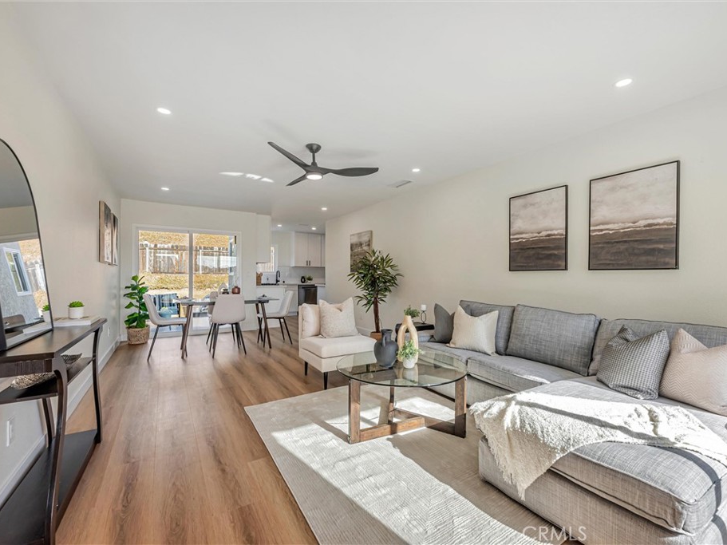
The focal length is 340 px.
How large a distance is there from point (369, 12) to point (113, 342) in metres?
5.86

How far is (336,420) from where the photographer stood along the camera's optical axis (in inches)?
109

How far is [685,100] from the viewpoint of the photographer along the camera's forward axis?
249 centimetres

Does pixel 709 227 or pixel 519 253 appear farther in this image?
pixel 519 253

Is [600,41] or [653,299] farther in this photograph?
[653,299]

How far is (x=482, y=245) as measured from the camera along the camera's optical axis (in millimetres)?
4179

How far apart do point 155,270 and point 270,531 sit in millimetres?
6260

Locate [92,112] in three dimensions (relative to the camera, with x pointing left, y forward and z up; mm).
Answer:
(2242, 2935, 1326)

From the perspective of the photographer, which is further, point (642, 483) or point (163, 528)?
point (163, 528)

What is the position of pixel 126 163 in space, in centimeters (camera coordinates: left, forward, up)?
(285, 424, 131)

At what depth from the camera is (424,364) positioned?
2844mm

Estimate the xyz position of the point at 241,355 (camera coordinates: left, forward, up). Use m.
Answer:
(1.78, 5.07, -1.22)

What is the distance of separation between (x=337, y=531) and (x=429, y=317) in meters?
3.68

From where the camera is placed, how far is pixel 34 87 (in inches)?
86.9

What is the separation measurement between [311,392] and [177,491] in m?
1.59

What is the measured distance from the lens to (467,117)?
9.46ft

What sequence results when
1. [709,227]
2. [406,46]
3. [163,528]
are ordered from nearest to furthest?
[163,528], [406,46], [709,227]

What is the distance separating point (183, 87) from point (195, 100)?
183 millimetres

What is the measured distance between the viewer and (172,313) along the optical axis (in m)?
6.52

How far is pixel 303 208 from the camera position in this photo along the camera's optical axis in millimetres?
6787

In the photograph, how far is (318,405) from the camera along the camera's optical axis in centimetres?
309

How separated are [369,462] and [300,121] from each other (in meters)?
2.71

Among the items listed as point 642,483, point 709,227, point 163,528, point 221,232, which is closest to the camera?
point 642,483
